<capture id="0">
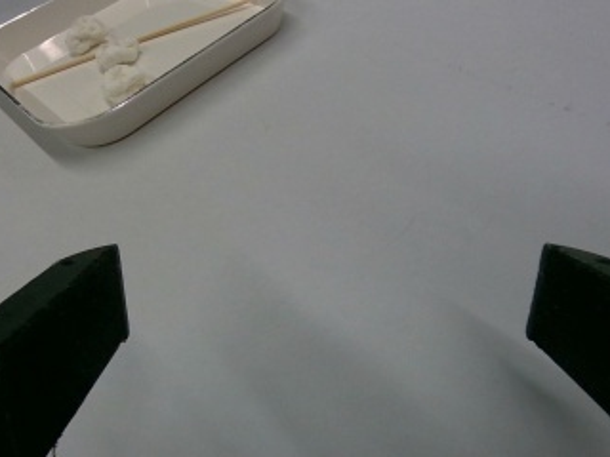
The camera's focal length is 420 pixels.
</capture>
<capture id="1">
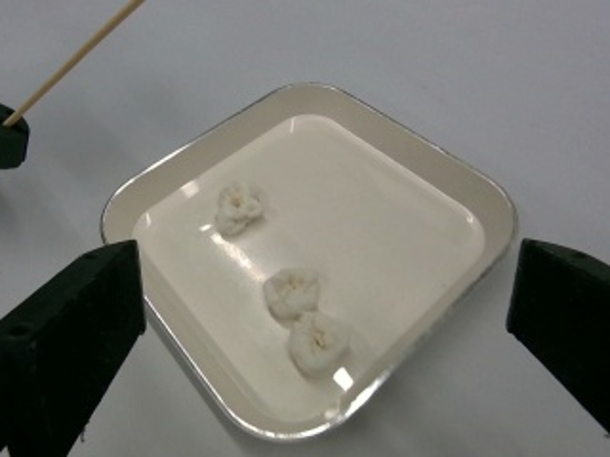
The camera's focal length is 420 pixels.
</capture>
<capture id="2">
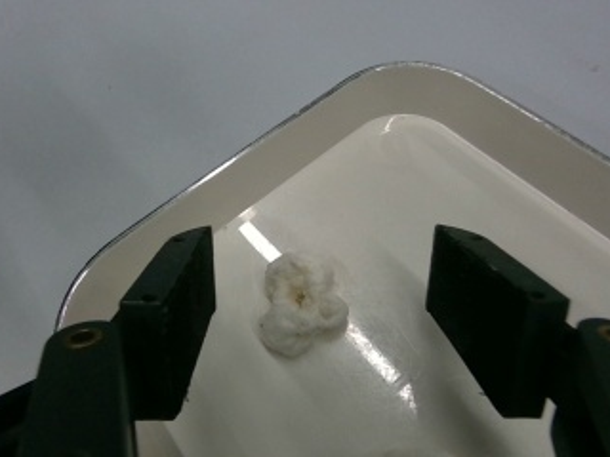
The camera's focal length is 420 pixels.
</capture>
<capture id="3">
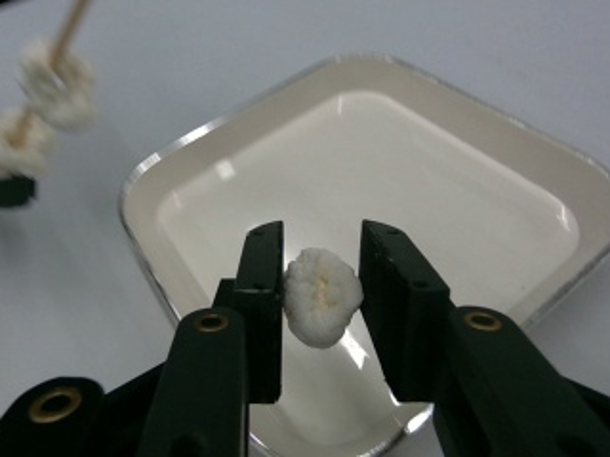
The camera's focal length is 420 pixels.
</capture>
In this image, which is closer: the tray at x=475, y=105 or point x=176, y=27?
The tray at x=475, y=105 is closer.
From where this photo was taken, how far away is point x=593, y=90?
I'd say 201 millimeters.
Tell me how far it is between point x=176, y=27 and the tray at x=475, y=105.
It comes to 234 millimeters.
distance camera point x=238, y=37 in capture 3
Close to 283 millimeters.
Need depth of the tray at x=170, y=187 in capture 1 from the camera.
The depth is 219 millimeters.
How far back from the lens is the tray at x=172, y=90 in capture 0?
189 millimeters, roughly.
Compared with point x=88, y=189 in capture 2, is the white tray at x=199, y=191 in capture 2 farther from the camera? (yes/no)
no
